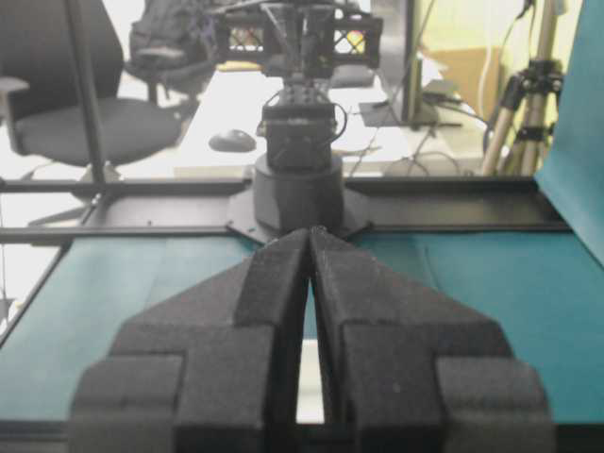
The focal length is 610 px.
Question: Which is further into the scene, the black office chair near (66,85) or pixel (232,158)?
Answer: the black office chair near (66,85)

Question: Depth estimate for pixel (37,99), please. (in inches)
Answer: 108.8in

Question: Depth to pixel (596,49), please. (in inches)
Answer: 30.9in

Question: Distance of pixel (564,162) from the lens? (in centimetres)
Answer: 91.7cm

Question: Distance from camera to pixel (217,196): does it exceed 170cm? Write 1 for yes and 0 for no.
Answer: 0

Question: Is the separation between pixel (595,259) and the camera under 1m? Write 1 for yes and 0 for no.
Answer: 1

